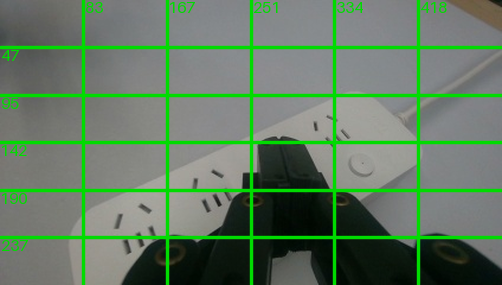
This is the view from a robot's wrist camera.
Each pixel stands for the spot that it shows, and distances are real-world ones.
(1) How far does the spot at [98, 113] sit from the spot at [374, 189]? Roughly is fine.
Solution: 21 cm
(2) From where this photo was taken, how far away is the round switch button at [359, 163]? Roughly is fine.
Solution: 15 cm
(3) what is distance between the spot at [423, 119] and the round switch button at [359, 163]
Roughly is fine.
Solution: 11 cm
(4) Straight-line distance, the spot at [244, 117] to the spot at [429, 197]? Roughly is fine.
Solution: 15 cm
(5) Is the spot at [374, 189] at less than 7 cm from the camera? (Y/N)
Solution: N
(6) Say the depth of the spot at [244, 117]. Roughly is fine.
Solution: 21 cm
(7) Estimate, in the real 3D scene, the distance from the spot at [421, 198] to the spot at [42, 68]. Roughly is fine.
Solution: 33 cm
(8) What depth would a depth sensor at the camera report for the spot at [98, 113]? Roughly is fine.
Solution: 21 cm
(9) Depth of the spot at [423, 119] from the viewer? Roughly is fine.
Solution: 22 cm
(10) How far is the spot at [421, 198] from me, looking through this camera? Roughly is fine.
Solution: 18 cm
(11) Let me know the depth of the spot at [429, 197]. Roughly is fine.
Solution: 18 cm
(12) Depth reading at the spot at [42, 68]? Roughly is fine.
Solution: 23 cm
